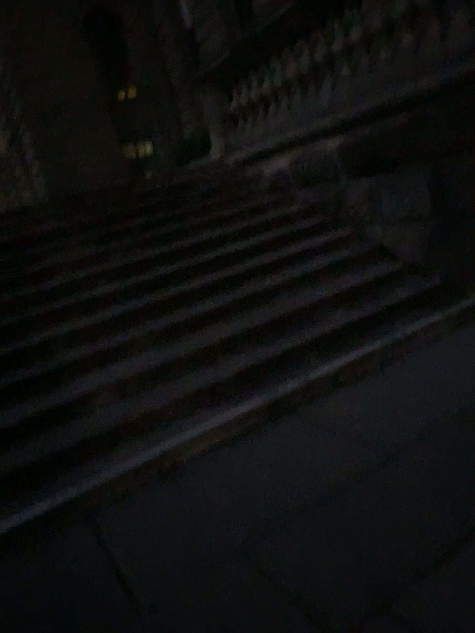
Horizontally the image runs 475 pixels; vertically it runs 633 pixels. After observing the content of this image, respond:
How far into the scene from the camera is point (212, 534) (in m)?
2.21

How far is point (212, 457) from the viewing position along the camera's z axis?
2.84 m

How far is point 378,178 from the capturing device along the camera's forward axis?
4.68m

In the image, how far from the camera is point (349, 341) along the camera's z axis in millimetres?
3797

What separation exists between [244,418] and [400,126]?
2679 mm

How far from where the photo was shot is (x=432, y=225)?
428 centimetres

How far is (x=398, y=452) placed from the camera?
8.05 ft

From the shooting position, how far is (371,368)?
348 centimetres

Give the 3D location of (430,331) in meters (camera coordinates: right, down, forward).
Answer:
(1.38, 0.15, 3.71)

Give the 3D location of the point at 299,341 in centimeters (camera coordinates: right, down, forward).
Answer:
(44, 22, 368)

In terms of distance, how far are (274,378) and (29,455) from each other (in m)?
1.56

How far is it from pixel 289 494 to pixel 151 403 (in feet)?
3.92

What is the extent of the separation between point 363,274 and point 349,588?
2977 millimetres

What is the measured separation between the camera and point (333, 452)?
2.59 meters

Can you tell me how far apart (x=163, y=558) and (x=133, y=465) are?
758mm

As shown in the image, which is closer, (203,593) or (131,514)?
(203,593)

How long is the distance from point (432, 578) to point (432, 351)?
79.8 inches

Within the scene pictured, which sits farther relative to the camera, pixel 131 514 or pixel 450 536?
pixel 131 514

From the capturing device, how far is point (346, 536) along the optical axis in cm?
199

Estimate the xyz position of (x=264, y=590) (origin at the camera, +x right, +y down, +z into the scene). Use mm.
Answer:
(100, 987, 1835)
